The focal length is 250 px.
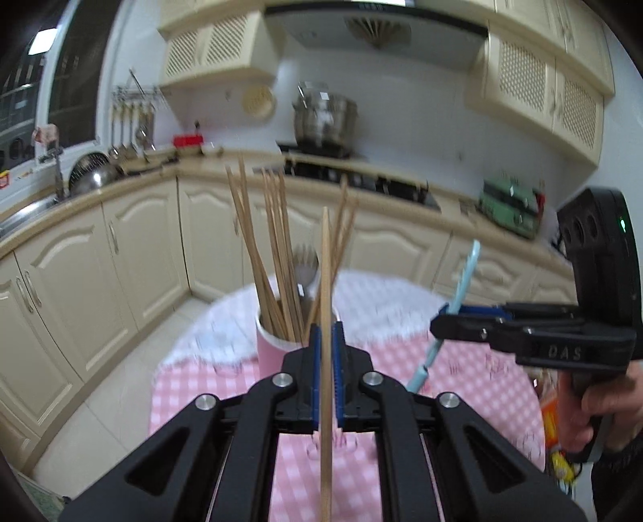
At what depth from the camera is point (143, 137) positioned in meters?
1.116

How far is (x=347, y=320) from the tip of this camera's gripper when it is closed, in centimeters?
26.7

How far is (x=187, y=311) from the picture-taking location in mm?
1281

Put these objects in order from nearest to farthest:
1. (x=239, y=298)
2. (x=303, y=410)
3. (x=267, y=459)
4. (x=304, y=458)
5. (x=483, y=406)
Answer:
(x=267, y=459) → (x=303, y=410) → (x=304, y=458) → (x=483, y=406) → (x=239, y=298)

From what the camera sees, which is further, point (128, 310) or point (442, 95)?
point (442, 95)

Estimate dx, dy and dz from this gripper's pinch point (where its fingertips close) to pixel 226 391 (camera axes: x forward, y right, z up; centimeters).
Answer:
(12.0, -11.5, -11.0)

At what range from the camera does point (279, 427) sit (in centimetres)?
6.6

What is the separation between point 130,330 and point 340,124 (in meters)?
1.374

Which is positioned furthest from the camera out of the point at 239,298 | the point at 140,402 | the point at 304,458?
the point at 140,402

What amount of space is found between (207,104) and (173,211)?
924 millimetres

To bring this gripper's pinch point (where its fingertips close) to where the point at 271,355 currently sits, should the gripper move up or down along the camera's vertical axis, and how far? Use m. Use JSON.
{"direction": "down", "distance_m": 0.043}

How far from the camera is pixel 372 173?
2.936 ft

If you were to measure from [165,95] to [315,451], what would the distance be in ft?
6.470

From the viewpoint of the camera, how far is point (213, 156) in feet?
4.420

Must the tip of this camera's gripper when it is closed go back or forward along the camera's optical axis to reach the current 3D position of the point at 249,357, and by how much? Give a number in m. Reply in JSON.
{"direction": "forward", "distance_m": 0.167}

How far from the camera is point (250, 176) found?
2.925ft

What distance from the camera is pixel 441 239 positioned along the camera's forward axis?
2.608 feet

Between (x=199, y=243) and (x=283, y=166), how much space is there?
1.863 ft

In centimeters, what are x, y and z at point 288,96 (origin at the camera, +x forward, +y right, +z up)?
(119.7, -21.2, 102.5)

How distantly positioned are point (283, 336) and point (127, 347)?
46.76 inches

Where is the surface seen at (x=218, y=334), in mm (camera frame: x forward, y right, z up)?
(322, -150, -94)

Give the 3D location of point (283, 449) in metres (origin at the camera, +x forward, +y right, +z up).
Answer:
(0.203, -0.041, -0.186)

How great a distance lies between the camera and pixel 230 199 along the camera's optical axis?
970mm

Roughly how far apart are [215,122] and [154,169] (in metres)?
0.756

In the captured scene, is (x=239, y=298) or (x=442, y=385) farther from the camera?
(x=239, y=298)

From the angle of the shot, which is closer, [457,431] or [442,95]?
[457,431]

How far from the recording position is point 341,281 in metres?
0.486
